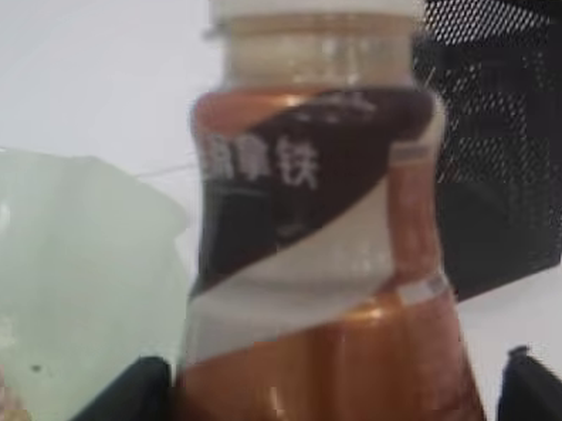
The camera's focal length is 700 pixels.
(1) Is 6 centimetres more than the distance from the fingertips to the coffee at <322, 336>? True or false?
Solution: True
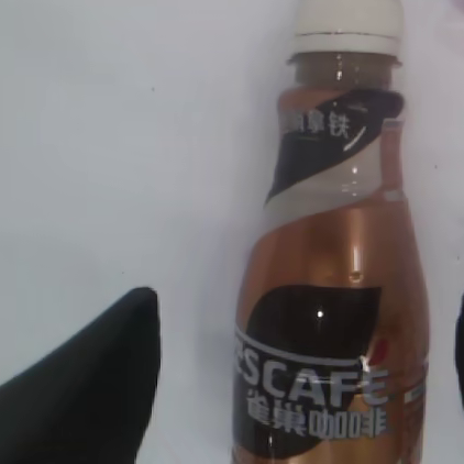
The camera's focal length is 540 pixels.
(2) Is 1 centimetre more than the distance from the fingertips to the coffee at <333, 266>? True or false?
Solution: False
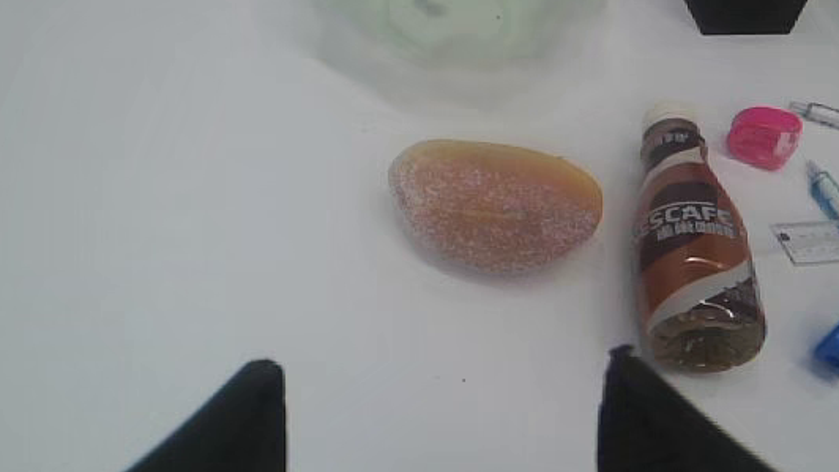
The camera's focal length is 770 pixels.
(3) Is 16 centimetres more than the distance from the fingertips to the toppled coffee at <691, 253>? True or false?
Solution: False
